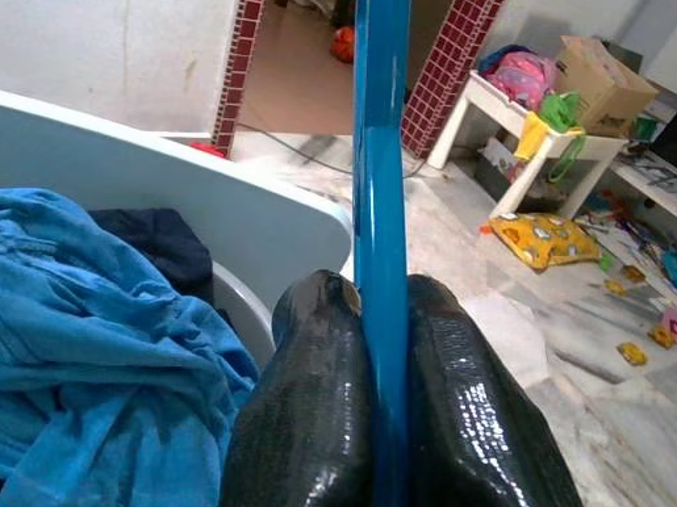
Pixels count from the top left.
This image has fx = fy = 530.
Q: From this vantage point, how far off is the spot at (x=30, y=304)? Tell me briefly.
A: Seen from the camera, the spot at (x=30, y=304) lies at a depth of 0.267 m.
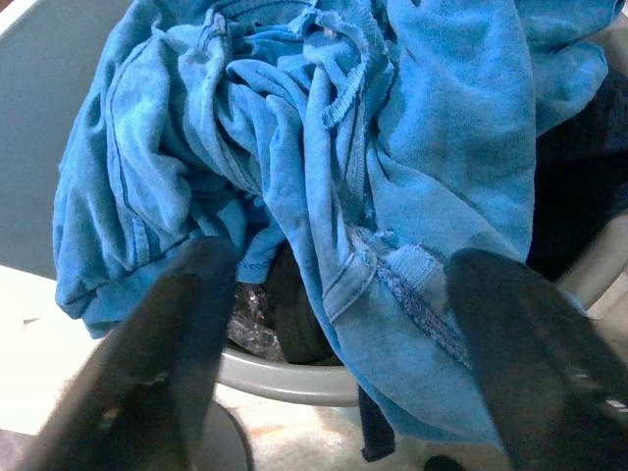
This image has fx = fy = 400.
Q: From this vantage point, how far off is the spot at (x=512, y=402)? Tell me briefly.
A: Seen from the camera, the spot at (x=512, y=402) lies at a depth of 0.071 m.
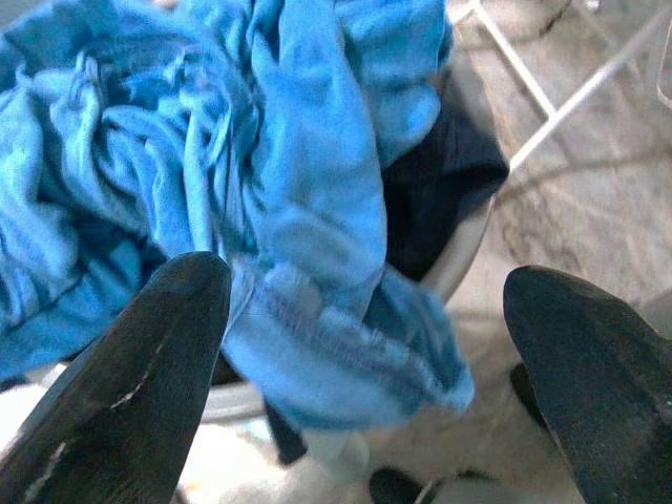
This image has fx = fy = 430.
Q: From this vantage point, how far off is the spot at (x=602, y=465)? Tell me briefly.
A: Seen from the camera, the spot at (x=602, y=465) lies at a depth of 0.070 m.
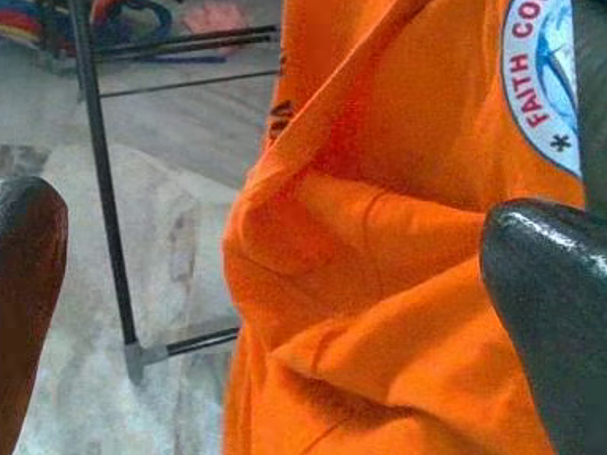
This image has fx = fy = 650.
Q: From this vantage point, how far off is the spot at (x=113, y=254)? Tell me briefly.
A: Seen from the camera, the spot at (x=113, y=254) lies at a depth of 0.788 m.
